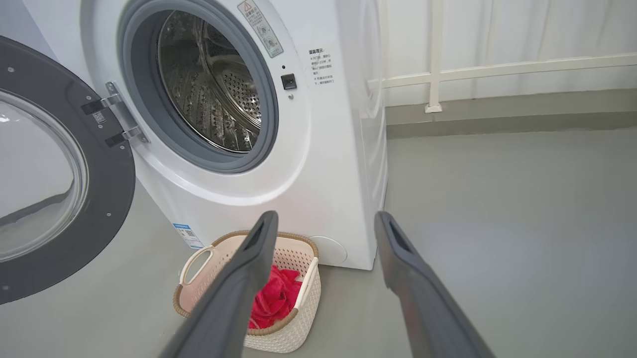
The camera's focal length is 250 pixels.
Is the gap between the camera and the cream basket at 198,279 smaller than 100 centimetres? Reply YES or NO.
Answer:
YES
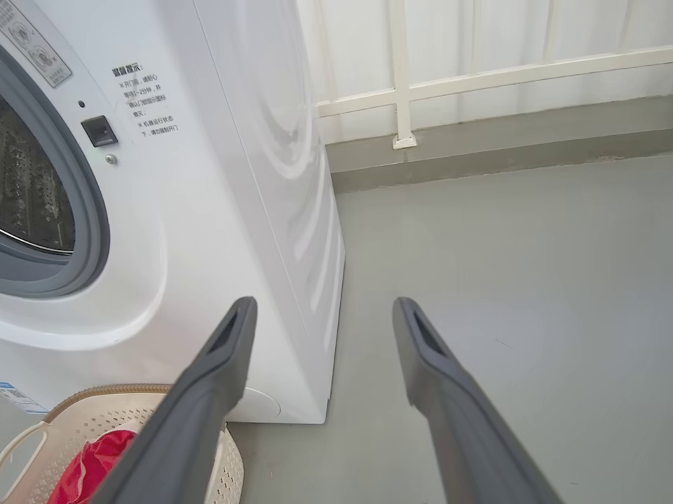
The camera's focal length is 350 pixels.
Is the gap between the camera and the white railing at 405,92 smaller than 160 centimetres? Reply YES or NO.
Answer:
YES
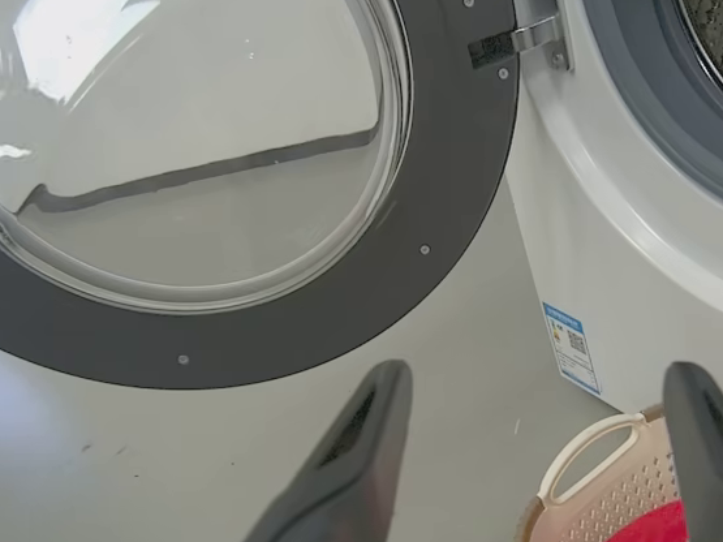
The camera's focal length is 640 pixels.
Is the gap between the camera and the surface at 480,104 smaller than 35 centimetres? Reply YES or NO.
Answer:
NO
